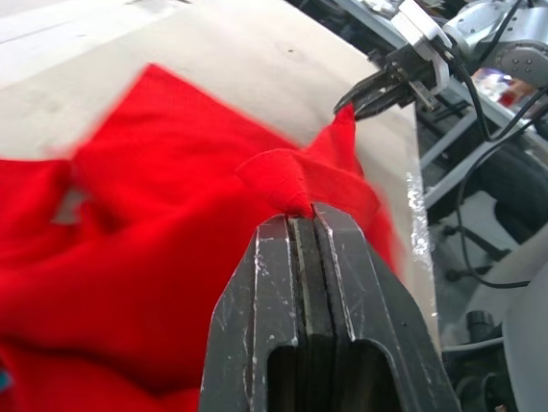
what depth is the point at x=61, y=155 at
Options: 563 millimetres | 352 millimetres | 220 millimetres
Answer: 220 millimetres
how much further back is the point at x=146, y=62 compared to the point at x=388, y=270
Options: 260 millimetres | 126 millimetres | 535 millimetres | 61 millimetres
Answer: 260 millimetres
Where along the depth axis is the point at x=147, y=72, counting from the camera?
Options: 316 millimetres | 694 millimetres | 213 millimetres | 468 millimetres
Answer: 316 millimetres
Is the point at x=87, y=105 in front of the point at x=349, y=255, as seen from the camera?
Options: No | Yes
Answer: No
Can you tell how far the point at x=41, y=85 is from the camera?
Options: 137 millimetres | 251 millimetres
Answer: 251 millimetres
